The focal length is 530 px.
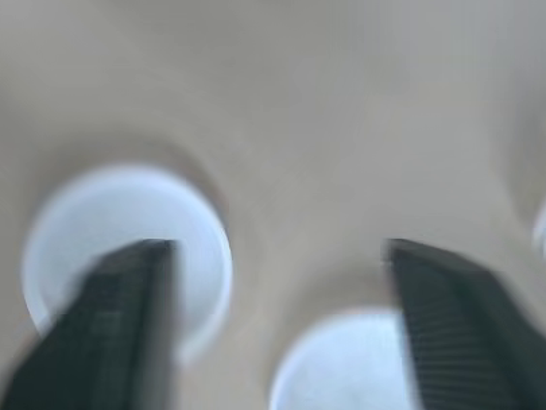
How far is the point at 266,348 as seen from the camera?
0.588 feet

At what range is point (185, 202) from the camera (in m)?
0.180

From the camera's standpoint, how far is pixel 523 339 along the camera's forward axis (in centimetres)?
7.0

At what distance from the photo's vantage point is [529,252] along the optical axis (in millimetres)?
195

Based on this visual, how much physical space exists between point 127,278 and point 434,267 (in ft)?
0.155

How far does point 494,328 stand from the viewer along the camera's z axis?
0.231 feet

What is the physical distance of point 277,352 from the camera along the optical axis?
7.08 inches

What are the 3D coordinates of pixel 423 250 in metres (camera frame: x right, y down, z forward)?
(0.026, 0.008, 0.094)

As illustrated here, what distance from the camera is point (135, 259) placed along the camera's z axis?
0.258ft

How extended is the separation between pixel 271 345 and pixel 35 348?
12.4cm

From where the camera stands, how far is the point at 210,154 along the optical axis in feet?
0.607

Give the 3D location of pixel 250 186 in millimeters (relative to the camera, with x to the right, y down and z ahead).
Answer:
(-8, -6, 186)

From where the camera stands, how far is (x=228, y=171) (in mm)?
185

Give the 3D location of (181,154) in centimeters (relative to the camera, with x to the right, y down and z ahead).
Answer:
(-3.2, -1.8, 18.3)
